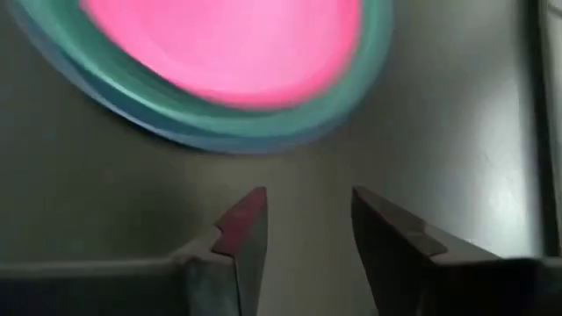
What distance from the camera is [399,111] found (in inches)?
10.67

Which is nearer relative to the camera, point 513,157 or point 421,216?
point 421,216

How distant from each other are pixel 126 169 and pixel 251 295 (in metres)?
0.141

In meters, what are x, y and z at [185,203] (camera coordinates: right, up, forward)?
(-0.063, -0.030, 0.192)

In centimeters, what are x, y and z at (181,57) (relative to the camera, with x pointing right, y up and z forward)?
(-6.1, 6.3, 17.6)

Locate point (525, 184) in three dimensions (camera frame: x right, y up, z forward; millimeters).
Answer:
(285, -30, 328)

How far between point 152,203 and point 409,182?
0.218 metres

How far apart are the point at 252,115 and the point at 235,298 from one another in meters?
0.137

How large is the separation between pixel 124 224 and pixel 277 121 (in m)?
0.116

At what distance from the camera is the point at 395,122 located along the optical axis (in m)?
0.267

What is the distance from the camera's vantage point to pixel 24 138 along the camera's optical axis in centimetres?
16.6

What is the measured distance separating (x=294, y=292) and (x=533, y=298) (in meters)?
0.191

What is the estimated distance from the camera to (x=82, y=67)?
0.518 ft

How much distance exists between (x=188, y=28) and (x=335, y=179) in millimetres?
154

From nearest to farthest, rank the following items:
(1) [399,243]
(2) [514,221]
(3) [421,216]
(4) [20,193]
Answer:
(1) [399,243]
(4) [20,193]
(3) [421,216]
(2) [514,221]

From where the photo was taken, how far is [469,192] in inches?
11.47

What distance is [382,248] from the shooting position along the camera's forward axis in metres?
0.080

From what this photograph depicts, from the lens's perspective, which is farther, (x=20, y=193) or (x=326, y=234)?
(x=326, y=234)

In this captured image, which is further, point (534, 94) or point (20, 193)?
point (534, 94)

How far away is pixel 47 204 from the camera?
0.165m

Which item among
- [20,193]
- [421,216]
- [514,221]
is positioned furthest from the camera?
[514,221]

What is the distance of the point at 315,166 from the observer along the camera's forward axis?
0.757 ft

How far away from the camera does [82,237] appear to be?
0.169 m
